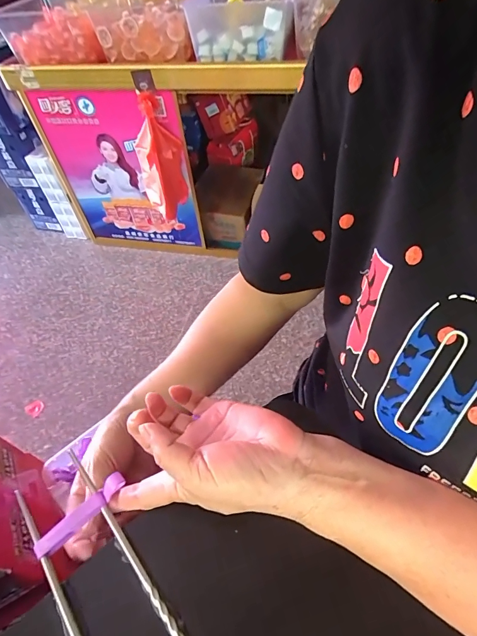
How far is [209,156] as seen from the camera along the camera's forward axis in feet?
6.140

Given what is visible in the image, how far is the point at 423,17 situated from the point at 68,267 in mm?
1818

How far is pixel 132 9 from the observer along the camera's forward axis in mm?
1094

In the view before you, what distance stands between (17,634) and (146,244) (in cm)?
160.5

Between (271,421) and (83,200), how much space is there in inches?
67.26

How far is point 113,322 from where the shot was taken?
1.439 meters

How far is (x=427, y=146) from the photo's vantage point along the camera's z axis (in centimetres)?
17.3

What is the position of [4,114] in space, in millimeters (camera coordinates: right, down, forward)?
(-1012, -878, 1552)

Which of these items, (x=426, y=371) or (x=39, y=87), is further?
(x=39, y=87)

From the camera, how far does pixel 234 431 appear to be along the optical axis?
0.262 metres

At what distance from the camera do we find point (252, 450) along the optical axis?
0.231 metres

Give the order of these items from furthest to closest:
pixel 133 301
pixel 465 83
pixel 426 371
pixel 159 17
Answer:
1. pixel 133 301
2. pixel 159 17
3. pixel 426 371
4. pixel 465 83

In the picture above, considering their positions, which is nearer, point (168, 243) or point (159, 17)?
point (159, 17)

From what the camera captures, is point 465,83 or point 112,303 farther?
point 112,303

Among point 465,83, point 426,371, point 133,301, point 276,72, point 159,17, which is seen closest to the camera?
point 465,83

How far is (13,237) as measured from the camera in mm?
1987

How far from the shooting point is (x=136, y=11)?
1.090m

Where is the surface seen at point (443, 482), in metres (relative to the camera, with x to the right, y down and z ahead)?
(0.133, 0.106, 0.233)

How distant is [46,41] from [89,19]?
0.540ft

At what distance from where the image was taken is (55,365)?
1.341 meters

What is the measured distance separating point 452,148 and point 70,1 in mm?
1795

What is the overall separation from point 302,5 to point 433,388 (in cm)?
126.0

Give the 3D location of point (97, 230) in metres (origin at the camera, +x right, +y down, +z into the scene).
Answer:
(-0.691, -0.428, 1.761)
